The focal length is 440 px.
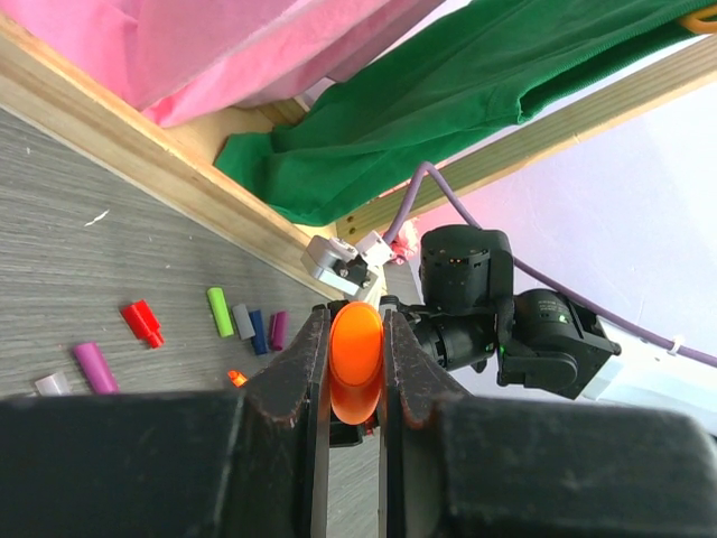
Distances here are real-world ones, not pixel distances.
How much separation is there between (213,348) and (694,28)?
1.346ft

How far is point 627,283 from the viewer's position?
779 mm

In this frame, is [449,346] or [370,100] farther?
[370,100]

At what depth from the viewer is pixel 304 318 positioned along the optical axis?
48.9 cm

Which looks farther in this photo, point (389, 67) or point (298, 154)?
point (389, 67)

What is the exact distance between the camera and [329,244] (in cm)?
30.6

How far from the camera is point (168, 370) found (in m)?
0.31

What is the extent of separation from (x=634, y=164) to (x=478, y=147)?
0.41 m

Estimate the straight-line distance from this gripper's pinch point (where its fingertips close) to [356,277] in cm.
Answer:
15.6

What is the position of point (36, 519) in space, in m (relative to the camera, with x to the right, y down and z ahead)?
(-0.022, 0.017, 0.029)

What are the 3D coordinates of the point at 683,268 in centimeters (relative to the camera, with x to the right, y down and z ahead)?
(55.6, -0.4, 74.3)

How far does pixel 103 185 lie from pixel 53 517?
1.121 feet

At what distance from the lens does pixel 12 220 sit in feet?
0.83

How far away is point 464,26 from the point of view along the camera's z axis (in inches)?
19.93

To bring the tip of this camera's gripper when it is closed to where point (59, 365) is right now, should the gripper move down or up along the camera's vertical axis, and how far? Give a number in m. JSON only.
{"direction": "down", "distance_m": 0.037}

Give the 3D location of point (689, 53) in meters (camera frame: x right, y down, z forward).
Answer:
(0.353, -0.232, 0.465)

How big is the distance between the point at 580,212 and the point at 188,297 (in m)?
0.74

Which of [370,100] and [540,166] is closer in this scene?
[370,100]

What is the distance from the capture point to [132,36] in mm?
333

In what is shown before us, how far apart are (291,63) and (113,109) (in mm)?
158

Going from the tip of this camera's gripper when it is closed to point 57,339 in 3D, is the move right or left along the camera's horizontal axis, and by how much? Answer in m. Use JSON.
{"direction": "left", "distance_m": 0.172}

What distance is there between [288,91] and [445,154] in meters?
0.22

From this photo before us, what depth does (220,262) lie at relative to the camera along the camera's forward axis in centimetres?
39.9

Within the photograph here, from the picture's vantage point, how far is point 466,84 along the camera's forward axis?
0.41m

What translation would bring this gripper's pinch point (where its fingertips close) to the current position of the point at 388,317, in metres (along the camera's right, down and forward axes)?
(0.011, -0.003, -0.017)

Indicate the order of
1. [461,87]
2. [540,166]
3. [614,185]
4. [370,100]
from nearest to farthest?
[461,87] < [370,100] < [614,185] < [540,166]

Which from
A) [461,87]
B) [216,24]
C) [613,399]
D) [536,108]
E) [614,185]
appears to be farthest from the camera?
[614,185]
